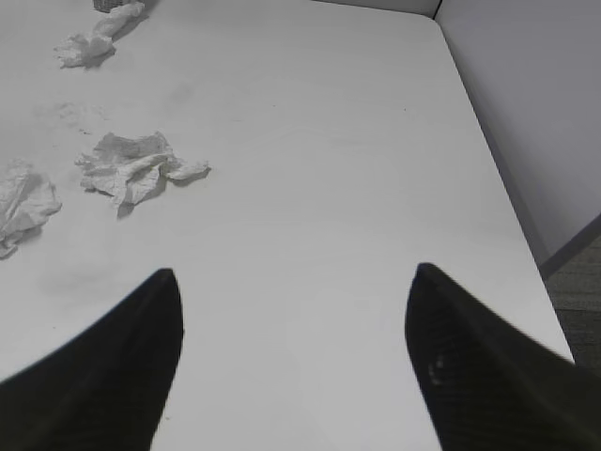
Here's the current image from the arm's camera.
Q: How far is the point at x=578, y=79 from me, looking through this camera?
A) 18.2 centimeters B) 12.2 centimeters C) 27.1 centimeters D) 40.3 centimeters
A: D) 40.3 centimeters
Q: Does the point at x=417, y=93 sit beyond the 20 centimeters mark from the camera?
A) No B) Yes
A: B) Yes
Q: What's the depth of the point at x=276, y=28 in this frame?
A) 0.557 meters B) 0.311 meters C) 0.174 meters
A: A) 0.557 meters
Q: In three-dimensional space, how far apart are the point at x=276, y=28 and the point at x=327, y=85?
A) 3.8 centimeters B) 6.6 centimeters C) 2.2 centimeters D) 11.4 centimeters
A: D) 11.4 centimeters
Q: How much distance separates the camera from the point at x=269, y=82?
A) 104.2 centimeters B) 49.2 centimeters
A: B) 49.2 centimeters
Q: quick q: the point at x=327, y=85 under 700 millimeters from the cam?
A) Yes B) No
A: A) Yes
